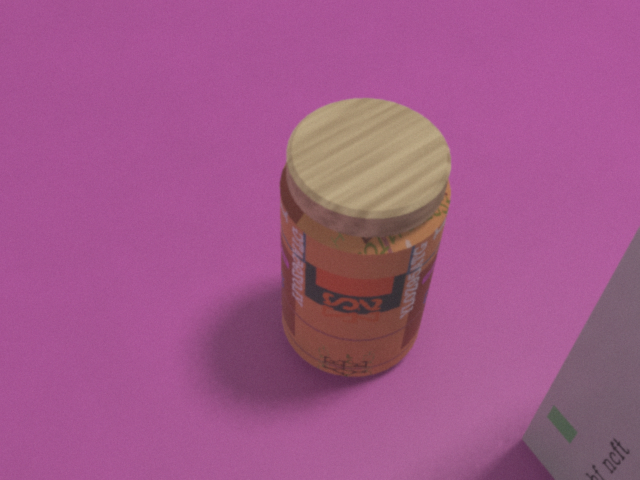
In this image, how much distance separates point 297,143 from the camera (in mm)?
305

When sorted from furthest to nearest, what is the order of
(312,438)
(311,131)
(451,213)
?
(451,213) > (312,438) > (311,131)

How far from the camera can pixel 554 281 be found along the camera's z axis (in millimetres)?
419

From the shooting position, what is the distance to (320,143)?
0.30 metres

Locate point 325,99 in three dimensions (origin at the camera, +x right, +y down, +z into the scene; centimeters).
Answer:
(0.3, -8.8, 50.0)

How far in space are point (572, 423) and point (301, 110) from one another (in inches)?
10.16

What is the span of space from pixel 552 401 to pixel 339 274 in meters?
0.10

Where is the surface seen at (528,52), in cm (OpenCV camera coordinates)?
(14.0, -12.6, 53.4)

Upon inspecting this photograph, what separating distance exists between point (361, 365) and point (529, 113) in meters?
0.22

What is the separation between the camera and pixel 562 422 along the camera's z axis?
0.33m

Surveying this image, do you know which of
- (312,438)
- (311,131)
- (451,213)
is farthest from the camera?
(451,213)

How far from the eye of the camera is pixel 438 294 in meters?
0.41

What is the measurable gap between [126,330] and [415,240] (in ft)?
0.55

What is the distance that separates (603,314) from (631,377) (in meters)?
0.02

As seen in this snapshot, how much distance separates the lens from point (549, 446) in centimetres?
34.4

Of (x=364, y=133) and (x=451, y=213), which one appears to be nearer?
(x=364, y=133)

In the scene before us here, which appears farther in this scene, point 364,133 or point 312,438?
point 312,438

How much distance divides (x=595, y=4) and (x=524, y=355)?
11.93 inches

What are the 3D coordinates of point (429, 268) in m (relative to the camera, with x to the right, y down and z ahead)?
(0.046, 0.012, 0.331)

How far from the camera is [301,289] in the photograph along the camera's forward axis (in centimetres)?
33.6

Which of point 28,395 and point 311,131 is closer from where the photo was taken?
point 311,131

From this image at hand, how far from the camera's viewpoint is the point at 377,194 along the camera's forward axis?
0.952 ft

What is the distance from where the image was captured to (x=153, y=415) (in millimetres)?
366
